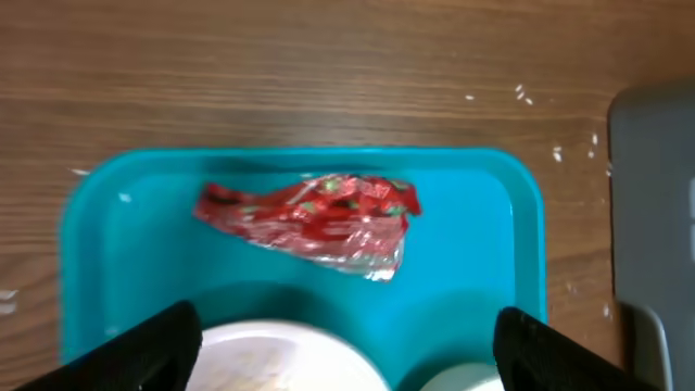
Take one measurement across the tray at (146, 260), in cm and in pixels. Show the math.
True size: about 30.3 cm
Edges: (61, 268), (544, 268)
Size in the image = 544 - 61 = 483 px
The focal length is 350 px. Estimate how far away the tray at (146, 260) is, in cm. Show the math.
Distance = focal length * true size / size in the image = 350 * 30.3 / 483 = 22.0 cm
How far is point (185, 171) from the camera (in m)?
0.214
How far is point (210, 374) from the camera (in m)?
0.214
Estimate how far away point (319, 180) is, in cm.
20.9
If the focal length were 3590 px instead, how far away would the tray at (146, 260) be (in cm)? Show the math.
Distance = focal length * true size / size in the image = 3590 * 30.3 / 483 = 225.2 cm
